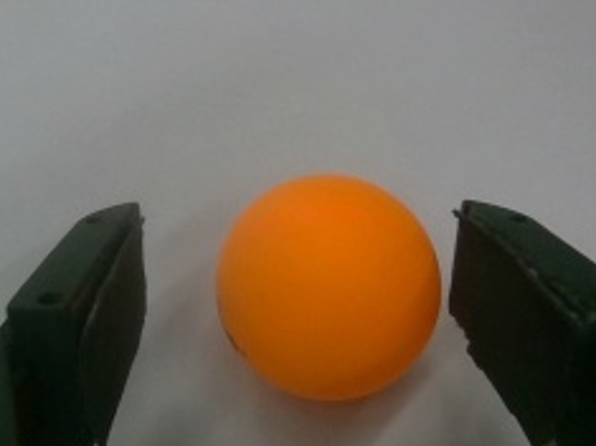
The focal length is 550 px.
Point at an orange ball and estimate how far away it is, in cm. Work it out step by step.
Pixel: (330, 272)
Edges: (329, 176), (329, 399)
Span in pixels = 399 − 176 = 223 px
Physical span ≈ 3.8 cm
Distance = focal length × physical span ÷ span in pixels = 550 × 3.8 ÷ 223 = 9.4 cm
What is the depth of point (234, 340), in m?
0.095
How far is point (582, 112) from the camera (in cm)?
15.8
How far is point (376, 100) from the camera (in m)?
0.158
